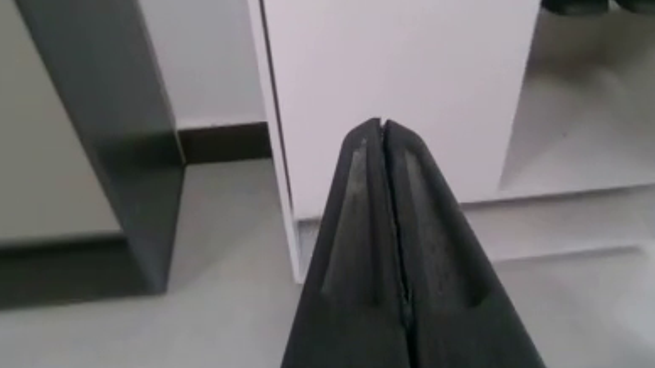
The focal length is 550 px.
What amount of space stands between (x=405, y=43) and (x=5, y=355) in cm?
61.0

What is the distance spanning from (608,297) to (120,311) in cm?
62.9

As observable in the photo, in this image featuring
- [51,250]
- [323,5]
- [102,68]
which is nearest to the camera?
[323,5]

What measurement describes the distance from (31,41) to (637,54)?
27.85 inches

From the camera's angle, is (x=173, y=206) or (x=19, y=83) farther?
(x=173, y=206)

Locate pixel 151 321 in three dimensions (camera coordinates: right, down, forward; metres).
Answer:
(-0.226, 0.176, 0.722)

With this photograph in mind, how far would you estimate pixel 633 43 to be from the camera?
726 mm

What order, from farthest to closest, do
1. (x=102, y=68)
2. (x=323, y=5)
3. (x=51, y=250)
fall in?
(x=51, y=250), (x=102, y=68), (x=323, y=5)

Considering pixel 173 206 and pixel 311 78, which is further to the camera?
pixel 173 206

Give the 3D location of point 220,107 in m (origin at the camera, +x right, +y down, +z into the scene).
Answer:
(-0.165, -0.117, 0.854)

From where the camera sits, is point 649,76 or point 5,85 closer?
point 5,85

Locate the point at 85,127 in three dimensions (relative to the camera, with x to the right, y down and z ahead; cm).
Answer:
(-23.1, -5.4, 53.2)

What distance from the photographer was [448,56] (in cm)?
51.0

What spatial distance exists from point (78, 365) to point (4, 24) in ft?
1.394

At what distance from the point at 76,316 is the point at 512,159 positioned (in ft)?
1.937

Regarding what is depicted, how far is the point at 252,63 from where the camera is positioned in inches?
31.48

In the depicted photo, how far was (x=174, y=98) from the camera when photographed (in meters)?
0.837

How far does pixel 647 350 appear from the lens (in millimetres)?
663

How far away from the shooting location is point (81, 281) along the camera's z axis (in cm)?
72.3

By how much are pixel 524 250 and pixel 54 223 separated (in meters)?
0.573

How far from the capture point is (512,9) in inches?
18.98

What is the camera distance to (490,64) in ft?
1.710

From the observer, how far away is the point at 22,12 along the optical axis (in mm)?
441
